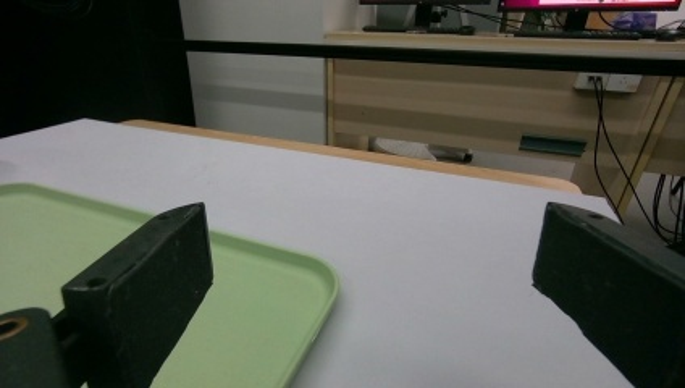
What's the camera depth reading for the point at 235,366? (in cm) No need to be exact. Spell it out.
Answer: eighteen centimetres
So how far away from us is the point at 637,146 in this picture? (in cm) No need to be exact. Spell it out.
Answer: one hundred eleven centimetres
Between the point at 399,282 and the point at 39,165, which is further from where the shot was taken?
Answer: the point at 39,165
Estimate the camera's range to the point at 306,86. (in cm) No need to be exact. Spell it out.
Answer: one hundred forty-six centimetres
